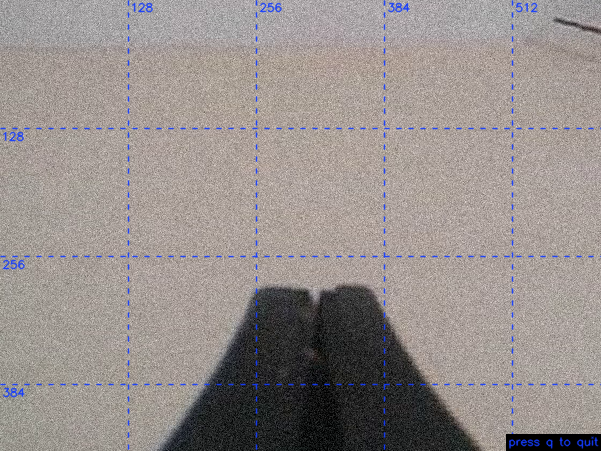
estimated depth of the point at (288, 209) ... 529 mm.
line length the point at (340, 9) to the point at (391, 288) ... 264 mm.
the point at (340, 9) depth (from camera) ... 681 mm.
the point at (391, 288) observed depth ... 478 mm.
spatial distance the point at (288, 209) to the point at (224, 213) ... 32 mm.
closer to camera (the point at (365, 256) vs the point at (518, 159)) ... The point at (365, 256).
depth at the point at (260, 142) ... 586 mm.
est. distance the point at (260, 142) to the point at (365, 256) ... 119 mm.
